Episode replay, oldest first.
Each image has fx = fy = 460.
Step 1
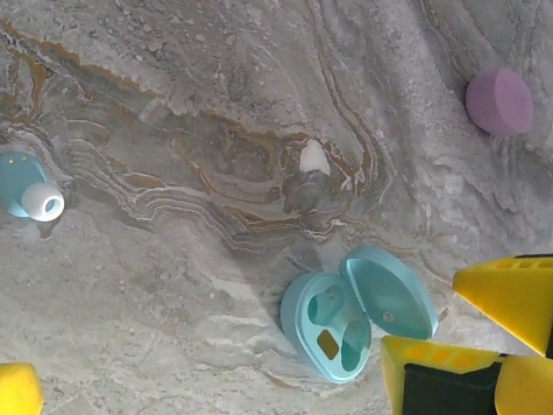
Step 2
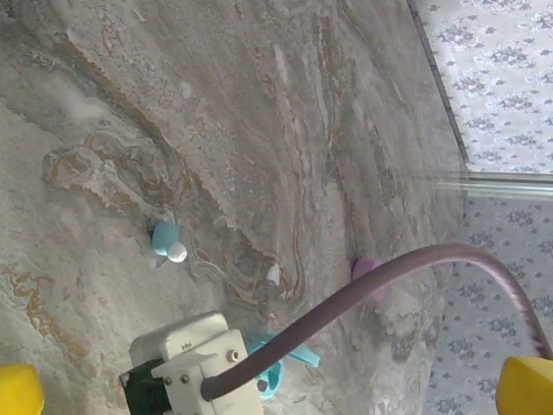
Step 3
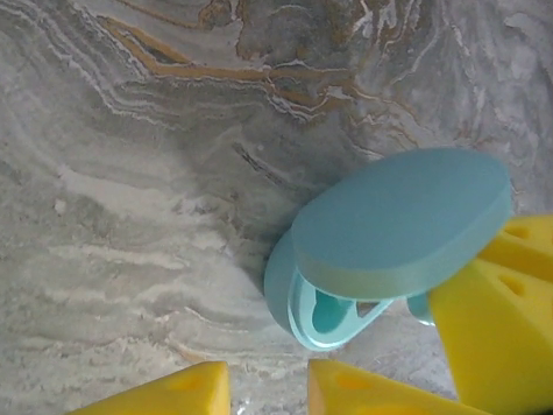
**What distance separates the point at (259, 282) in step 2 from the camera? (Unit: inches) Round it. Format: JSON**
{"estimate_in": 15}

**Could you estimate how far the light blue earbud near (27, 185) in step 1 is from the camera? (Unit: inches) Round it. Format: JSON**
{"estimate_in": 6}

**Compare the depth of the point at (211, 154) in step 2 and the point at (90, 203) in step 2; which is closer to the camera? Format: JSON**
{"estimate": "point at (90, 203) in step 2"}

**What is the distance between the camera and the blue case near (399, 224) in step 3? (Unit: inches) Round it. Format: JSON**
{"estimate_in": 4}

